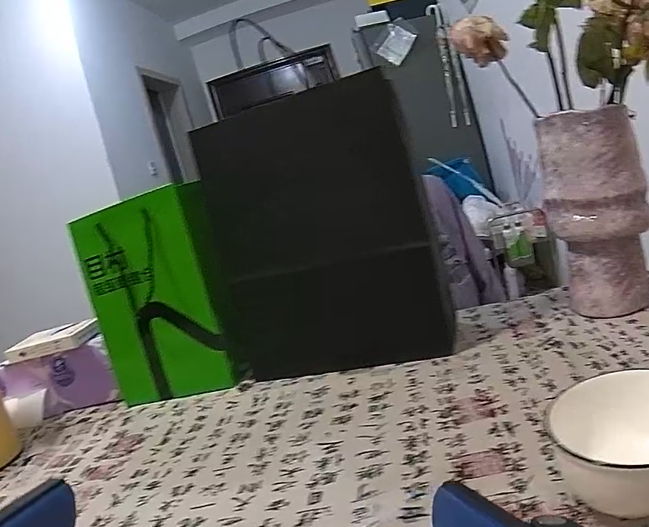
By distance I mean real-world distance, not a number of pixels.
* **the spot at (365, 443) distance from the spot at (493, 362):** 0.192 m
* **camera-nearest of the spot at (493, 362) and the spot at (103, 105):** the spot at (493, 362)
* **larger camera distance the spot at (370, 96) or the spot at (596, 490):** the spot at (370, 96)
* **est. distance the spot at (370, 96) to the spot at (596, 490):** 0.466 m
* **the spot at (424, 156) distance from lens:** 3.190 m
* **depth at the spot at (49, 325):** 3.133 m
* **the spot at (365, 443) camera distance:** 0.470 m
